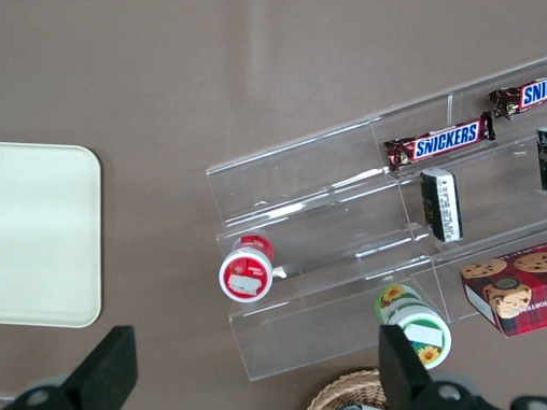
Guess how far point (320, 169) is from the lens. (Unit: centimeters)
About 58 cm.
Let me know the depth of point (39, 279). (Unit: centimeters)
The depth is 63 cm.
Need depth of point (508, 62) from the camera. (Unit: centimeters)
The camera is 54 cm from point (508, 62).
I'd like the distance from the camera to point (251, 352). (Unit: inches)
About 20 in.
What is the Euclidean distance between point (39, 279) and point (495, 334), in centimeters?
Around 65 cm.
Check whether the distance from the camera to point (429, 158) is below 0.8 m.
yes
